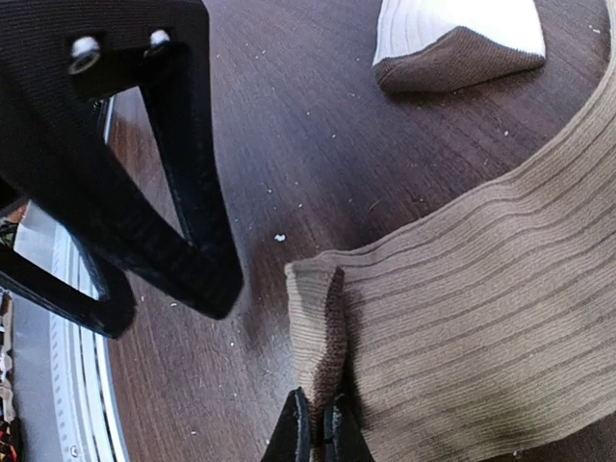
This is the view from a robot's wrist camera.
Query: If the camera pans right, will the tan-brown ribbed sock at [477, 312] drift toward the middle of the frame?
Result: Yes.
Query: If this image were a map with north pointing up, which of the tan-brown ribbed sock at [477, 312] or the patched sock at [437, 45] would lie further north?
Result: The patched sock.
